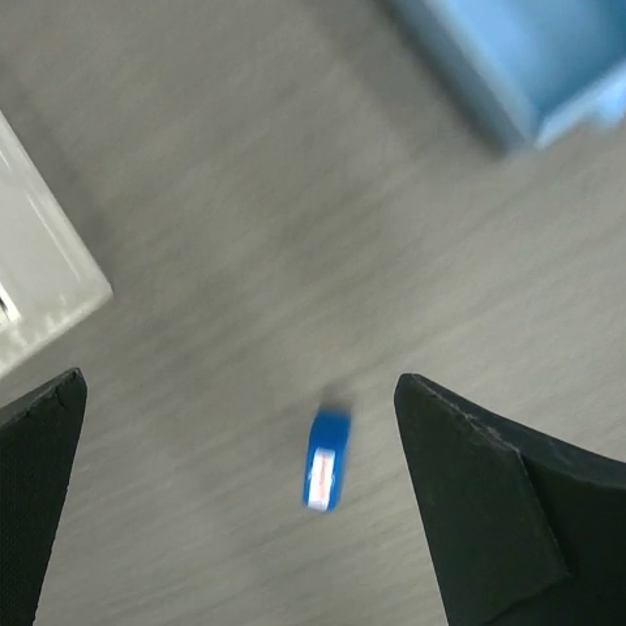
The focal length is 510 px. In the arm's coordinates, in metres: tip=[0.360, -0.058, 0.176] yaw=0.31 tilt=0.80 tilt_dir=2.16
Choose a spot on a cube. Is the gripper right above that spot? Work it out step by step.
Cube: at (326, 461)
Spot straight below the gripper: (322, 316)
Gap right in the image ≈ 0.010 m
Gap up in the image ≈ -0.067 m
Image right, in the arm's axes = (cos(yaw), sin(yaw)) = (cos(0.31), sin(0.31)) = (0.952, 0.305)
Image up, in the arm's axes = (-sin(yaw), cos(yaw)) = (-0.305, 0.952)
Move = gap right × image right + gap up × image up = 0.010 × (0.952, 0.305) + (-0.067) × (-0.305, 0.952) = (0.030, -0.061) m
Goal = tip + move = (0.360, -0.058) + (0.030, -0.061) = (0.390, -0.119) m
Distance to move = √(0.030² + (-0.061)²) = 0.068 m
Lined up (within 0.02 m)? 0.068 ≥ 0.02, so no
